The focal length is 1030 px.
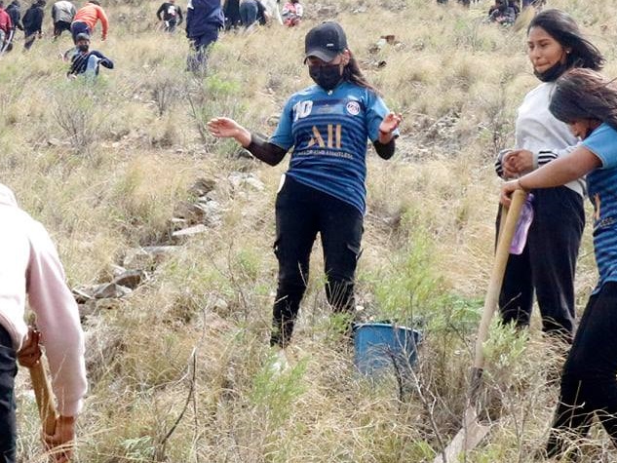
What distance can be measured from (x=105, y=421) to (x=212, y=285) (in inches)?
75.1

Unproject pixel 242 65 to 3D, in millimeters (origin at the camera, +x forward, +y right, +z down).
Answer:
(15025, -967, -2383)

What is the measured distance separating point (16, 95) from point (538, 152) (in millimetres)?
10132

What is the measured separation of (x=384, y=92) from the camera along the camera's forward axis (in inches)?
497

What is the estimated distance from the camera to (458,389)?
4659 mm

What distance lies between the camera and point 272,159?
5.26m

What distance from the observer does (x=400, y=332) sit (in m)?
4.66

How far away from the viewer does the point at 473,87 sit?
12375 millimetres

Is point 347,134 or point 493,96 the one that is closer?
point 347,134

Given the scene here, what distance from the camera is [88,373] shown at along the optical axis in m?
5.07

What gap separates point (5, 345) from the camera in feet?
8.90

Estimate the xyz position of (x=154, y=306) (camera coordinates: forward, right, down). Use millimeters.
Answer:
(5813, -880, 431)

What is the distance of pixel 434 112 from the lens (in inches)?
451

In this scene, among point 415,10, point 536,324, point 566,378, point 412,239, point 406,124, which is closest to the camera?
point 566,378

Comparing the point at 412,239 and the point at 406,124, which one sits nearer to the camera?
the point at 412,239

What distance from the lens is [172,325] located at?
563 centimetres

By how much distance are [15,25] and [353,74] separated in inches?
692

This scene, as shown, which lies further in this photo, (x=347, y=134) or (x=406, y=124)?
(x=406, y=124)

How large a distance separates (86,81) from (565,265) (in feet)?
32.1

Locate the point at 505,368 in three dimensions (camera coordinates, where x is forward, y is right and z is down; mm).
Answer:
(4510, 866, 609)

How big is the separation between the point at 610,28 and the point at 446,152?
28.6 ft

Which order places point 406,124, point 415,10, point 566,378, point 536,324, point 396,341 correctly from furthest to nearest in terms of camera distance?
point 415,10 > point 406,124 > point 536,324 > point 396,341 > point 566,378

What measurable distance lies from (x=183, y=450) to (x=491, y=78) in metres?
9.38
